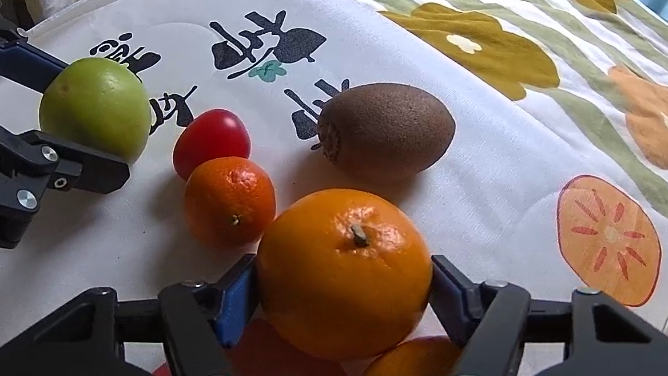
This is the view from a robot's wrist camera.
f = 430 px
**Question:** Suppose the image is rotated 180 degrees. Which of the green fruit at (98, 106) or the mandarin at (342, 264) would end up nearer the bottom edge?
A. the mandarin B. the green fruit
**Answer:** B

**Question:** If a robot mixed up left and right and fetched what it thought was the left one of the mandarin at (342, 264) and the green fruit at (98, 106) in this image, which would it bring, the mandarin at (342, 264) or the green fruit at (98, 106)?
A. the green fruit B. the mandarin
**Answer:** B

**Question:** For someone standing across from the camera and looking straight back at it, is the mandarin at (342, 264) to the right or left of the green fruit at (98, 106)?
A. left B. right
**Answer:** A

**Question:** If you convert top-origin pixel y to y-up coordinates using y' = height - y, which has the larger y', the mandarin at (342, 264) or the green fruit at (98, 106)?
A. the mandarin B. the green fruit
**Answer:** B

